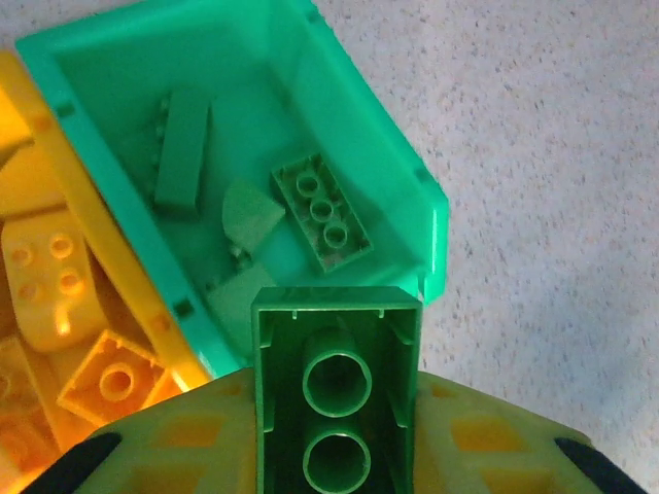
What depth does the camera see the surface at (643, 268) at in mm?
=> Roughly 283 mm.
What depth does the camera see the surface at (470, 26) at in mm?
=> Roughly 302 mm.
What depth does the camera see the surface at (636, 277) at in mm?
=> Roughly 280 mm.
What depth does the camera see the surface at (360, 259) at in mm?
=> Roughly 237 mm.
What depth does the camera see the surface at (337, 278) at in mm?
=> Roughly 233 mm.
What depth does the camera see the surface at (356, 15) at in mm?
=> Roughly 284 mm.
